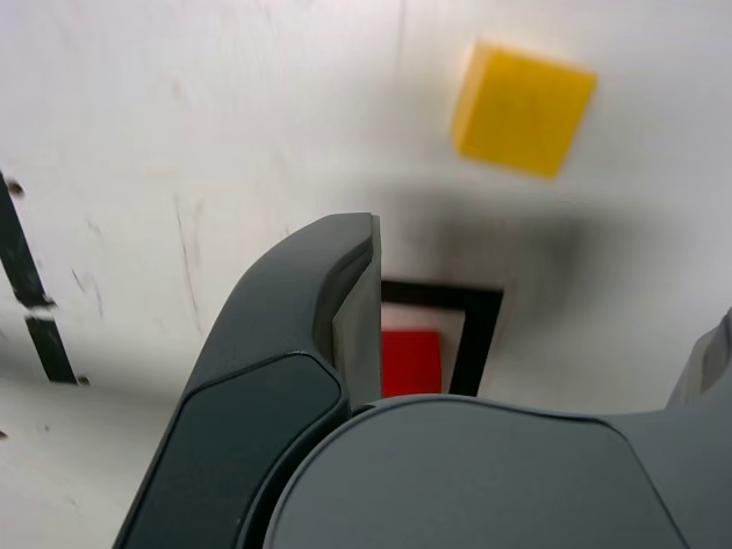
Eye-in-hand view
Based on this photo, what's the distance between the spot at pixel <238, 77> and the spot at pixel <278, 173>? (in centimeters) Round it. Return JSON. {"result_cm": 5}
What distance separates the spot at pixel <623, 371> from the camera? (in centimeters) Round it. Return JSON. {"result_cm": 27}
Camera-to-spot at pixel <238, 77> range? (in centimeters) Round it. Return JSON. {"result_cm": 20}
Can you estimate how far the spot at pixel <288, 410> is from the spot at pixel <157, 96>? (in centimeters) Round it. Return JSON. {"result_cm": 19}
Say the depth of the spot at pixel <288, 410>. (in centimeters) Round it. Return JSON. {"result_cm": 7}
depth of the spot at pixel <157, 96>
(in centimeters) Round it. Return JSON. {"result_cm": 21}
